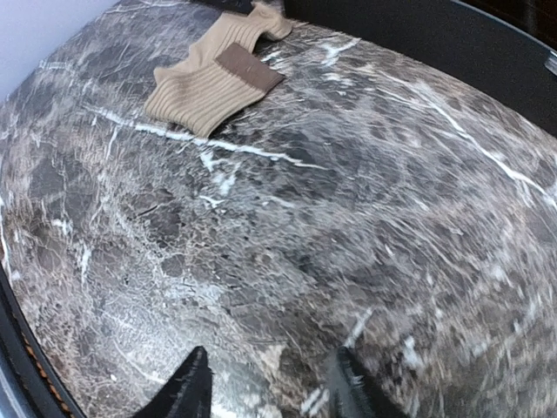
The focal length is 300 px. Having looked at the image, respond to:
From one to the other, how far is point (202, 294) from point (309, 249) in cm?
7.1

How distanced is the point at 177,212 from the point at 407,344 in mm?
171

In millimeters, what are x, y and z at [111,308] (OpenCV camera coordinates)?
(-108, 68, 177)

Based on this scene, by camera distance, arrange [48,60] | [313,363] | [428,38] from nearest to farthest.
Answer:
[313,363] → [428,38] → [48,60]

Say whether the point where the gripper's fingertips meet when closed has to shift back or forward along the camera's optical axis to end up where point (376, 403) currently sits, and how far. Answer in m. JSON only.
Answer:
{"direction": "back", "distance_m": 0.034}

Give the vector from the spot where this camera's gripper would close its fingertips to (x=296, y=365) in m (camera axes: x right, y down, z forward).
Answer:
(0.014, 0.034, 0.056)

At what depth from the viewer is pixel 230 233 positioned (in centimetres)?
19.0

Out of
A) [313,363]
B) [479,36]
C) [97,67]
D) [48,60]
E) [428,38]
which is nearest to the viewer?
[313,363]

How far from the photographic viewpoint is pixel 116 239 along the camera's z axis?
7.87 inches

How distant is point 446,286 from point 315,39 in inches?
10.06

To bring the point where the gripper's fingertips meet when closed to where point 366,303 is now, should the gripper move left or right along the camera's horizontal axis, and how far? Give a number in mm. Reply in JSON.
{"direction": "right", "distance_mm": 55}

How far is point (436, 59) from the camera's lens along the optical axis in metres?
0.225

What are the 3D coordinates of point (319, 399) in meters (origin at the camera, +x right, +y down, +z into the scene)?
(0.027, 0.103, 0.139)

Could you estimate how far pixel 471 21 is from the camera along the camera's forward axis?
17.0 cm

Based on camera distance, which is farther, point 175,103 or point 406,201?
point 175,103

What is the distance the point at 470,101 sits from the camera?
0.213 metres

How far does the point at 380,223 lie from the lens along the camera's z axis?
7.04 inches

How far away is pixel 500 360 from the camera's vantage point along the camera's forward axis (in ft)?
0.419

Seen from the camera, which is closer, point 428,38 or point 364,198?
point 364,198

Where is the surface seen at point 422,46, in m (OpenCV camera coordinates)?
(0.141, -0.151, 0.224)

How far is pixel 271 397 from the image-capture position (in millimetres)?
143

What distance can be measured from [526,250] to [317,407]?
17.3 centimetres

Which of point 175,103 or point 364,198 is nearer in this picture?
point 364,198

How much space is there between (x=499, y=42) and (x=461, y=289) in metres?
0.198

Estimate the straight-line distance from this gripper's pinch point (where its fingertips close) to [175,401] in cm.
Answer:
4.1

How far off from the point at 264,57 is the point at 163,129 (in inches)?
4.69

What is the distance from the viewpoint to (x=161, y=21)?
0.342 m
